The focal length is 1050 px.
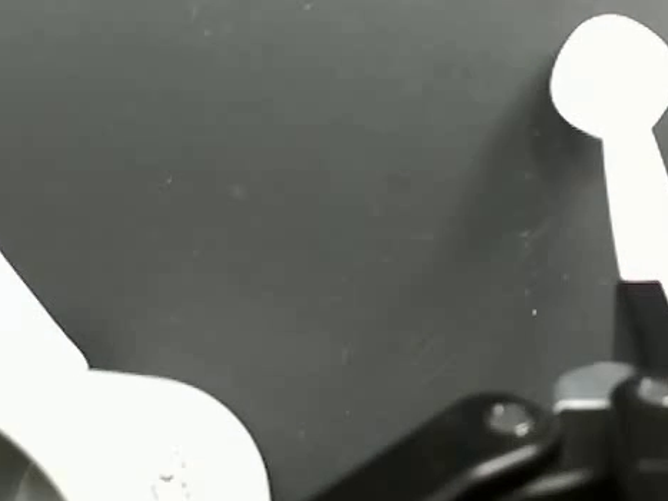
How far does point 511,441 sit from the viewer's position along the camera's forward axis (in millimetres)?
115

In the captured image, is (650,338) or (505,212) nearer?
(650,338)

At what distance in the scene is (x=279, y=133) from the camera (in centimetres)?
28.9

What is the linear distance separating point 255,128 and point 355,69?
1.23 inches

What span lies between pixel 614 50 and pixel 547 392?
9.2 centimetres

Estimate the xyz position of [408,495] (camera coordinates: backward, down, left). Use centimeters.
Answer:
(-10.7, 2.5, -0.8)

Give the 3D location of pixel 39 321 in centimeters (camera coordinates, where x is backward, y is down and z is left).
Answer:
(-24.7, 1.6, 6.4)

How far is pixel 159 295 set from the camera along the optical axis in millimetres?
291

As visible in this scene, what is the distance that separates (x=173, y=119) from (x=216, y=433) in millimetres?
86

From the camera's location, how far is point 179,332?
28.9 cm

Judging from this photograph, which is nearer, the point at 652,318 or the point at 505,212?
the point at 652,318

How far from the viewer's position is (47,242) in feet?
0.97

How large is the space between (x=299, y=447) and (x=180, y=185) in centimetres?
7.7

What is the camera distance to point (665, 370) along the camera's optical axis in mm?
133

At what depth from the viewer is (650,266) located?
0.608 ft

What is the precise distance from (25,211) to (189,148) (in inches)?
1.84

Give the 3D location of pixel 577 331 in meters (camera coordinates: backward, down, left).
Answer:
(-0.273, 0.022, -0.064)

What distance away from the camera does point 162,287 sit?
0.955 ft

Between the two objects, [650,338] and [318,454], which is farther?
[318,454]

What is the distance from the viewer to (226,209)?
0.29m

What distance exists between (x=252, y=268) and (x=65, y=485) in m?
0.13
